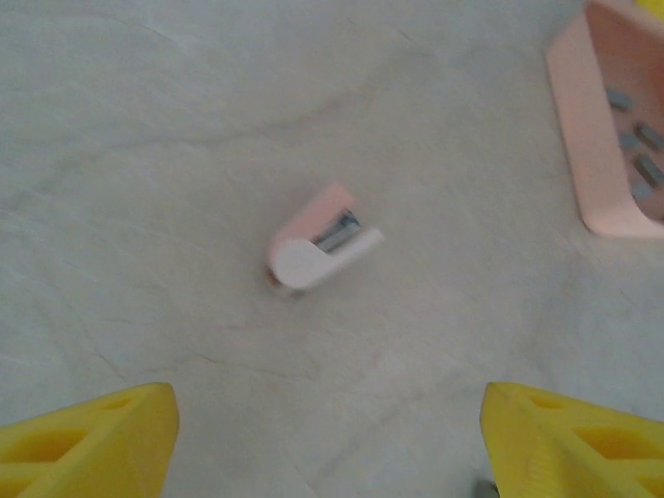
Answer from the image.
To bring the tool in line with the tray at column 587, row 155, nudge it right.
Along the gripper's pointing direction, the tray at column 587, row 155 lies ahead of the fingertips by twenty-two centimetres.
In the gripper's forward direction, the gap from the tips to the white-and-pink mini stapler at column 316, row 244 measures twelve centimetres.
